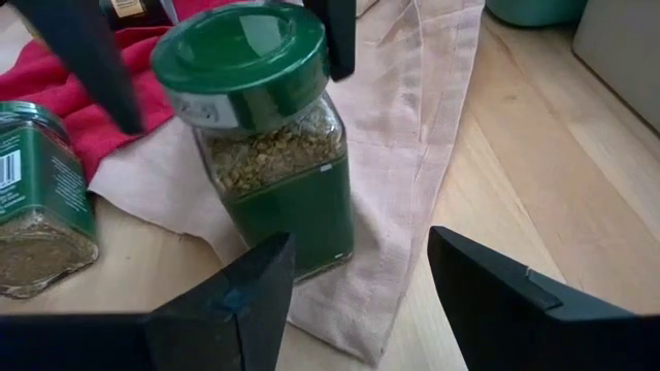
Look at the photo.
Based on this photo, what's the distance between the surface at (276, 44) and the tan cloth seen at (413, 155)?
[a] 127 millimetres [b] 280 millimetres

[a] 127 millimetres

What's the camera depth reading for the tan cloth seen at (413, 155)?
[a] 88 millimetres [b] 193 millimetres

[b] 193 millimetres

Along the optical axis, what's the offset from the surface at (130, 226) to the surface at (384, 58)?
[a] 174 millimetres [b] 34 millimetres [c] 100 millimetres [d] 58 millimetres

[d] 58 millimetres

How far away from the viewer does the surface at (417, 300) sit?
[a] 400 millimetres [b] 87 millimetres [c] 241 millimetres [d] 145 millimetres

[d] 145 millimetres

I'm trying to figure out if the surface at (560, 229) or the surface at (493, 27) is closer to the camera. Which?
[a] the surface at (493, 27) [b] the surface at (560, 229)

[b] the surface at (560, 229)

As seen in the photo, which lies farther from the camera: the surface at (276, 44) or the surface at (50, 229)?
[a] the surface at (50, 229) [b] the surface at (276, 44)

[a] the surface at (50, 229)

